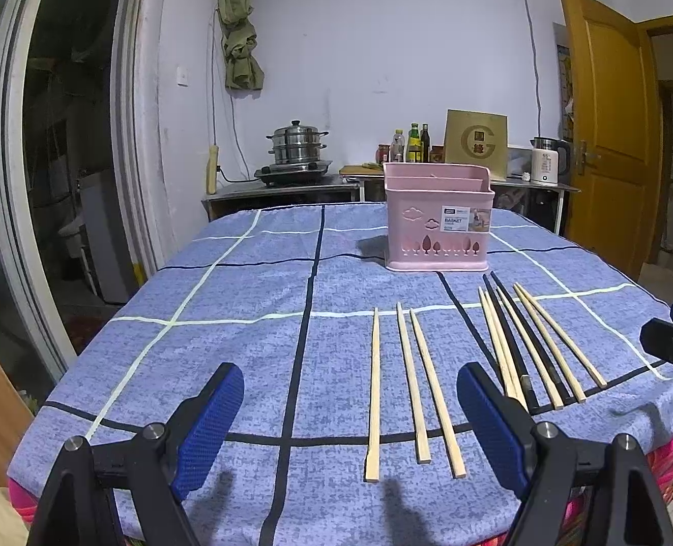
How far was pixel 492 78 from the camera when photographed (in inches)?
55.90

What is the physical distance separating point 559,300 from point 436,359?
203 mm

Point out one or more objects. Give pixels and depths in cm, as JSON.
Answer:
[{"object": "steamer pot", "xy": [298, 145], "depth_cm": 141.4}, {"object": "table", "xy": [233, 332], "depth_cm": 29.7}, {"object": "pink utensil basket", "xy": [438, 223], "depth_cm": 38.9}]

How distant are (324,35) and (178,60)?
2.913 feet

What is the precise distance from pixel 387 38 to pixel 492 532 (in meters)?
2.015

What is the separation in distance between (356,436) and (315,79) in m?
1.862

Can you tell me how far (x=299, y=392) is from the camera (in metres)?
0.220

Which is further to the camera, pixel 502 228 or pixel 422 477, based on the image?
pixel 502 228

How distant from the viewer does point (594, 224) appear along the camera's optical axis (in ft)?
4.251

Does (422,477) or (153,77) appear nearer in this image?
(422,477)

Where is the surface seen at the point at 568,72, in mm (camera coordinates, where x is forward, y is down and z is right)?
(1266, -1316, 1464)

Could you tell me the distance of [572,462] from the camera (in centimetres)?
4.7

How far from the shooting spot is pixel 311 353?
26.4cm

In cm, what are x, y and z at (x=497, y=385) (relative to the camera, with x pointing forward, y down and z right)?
(20.9, 8.8, 12.5)

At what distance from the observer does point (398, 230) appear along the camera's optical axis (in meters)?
0.402

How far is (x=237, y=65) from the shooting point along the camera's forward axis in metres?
1.443

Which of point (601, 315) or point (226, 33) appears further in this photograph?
point (226, 33)

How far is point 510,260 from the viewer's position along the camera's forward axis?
0.425 metres
